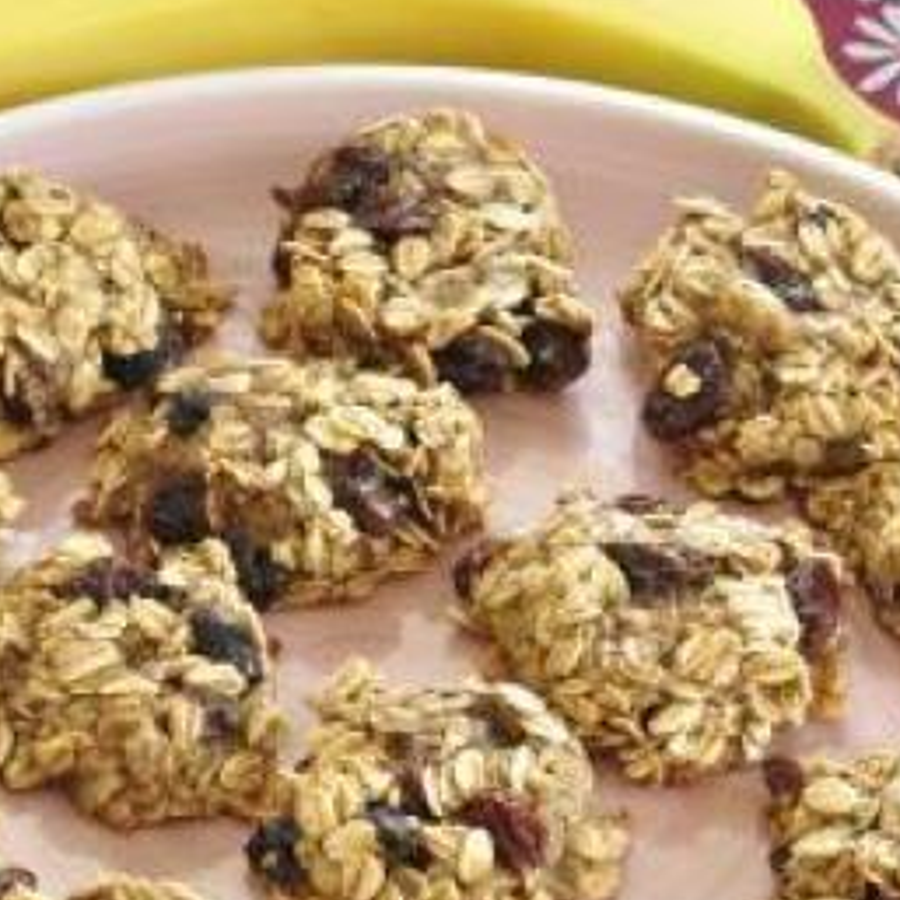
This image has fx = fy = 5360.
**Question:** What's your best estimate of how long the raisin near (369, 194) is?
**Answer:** The estimated length of the raisin near (369, 194) is 1.7 cm.

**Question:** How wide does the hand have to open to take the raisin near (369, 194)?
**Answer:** The real-world width of the raisin near (369, 194) is close to 1.1 cm.

